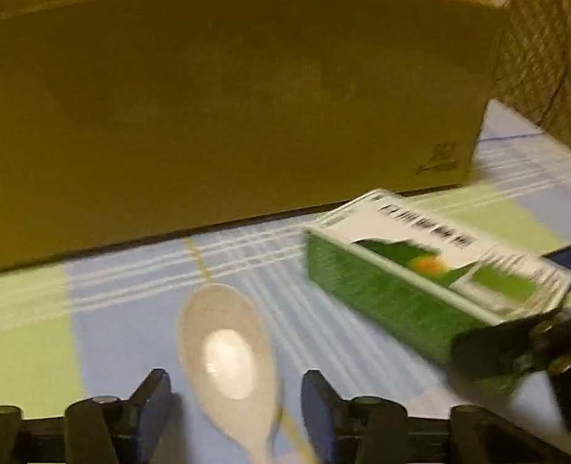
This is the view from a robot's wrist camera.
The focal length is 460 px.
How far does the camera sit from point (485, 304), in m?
0.161 m.
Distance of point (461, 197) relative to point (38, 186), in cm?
25.7 cm.
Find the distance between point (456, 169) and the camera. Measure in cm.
29.6 cm.
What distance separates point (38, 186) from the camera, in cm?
18.8 cm.
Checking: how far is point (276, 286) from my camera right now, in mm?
217 mm.
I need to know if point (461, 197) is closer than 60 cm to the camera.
Yes.
